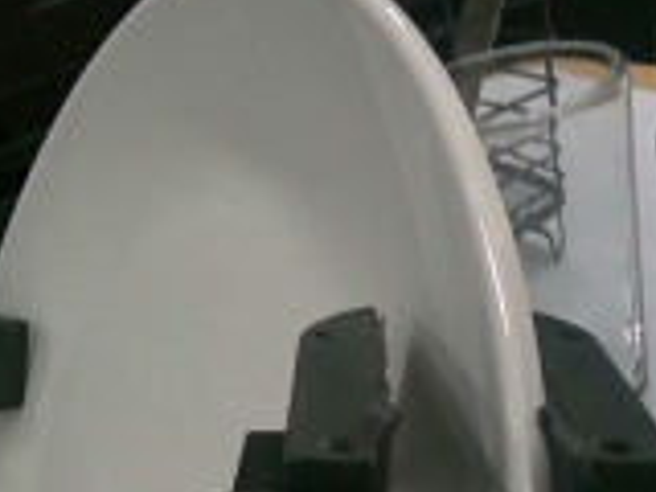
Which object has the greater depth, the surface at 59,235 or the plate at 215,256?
The surface at 59,235 lies farther out.
